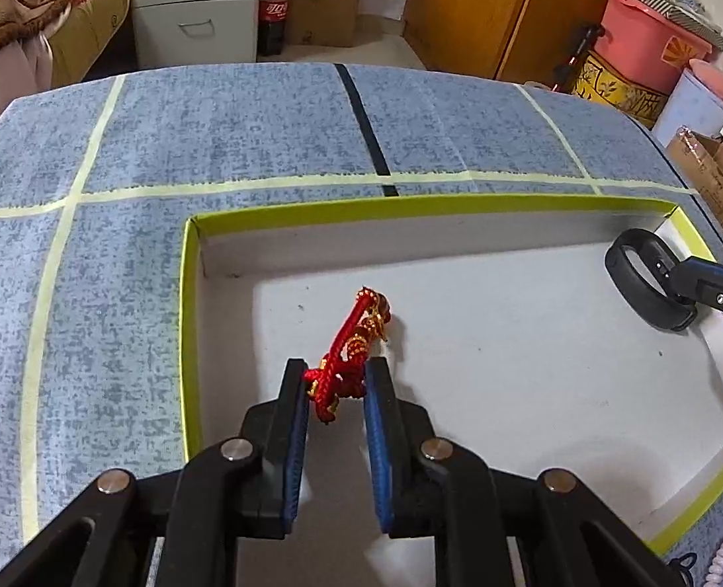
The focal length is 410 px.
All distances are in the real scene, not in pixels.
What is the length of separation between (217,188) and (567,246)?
179 millimetres

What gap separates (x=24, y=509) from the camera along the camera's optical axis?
85mm

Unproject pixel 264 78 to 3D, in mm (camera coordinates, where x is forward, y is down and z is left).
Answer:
(232, -139, 62)

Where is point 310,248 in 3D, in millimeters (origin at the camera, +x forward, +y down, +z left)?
(151, -17, 19)

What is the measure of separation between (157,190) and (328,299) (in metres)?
0.10

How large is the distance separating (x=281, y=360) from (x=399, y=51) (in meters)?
1.62

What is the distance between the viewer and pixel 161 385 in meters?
0.12

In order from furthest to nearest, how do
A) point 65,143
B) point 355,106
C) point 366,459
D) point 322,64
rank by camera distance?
point 322,64, point 355,106, point 65,143, point 366,459

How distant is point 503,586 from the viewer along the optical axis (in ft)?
0.14

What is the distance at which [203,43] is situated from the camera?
0.99 metres

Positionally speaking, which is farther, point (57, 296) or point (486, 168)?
point (486, 168)

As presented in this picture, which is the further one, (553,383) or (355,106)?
(355,106)

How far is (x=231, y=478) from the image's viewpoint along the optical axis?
0.220 feet

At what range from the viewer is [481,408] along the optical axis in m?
0.14

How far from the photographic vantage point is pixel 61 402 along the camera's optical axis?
10.9cm

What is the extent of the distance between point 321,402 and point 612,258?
6.64 inches

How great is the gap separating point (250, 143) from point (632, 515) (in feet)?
0.83

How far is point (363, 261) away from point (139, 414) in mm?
103

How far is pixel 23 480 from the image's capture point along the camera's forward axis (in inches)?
3.56

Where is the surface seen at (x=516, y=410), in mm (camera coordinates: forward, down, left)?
(142, 45, -59)

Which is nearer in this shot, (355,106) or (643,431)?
(643,431)

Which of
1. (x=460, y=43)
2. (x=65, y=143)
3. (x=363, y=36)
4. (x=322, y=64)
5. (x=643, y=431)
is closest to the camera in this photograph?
(x=643, y=431)

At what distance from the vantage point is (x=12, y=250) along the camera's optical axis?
13.4 cm
